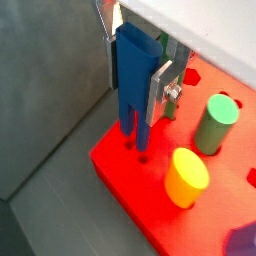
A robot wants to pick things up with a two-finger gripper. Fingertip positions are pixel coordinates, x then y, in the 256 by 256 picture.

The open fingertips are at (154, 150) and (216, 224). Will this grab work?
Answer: Yes

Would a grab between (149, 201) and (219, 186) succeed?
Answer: Yes

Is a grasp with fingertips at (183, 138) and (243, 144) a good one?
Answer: Yes

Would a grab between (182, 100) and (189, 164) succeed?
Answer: No

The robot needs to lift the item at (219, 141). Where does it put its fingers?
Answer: [[191, 115], [233, 146]]

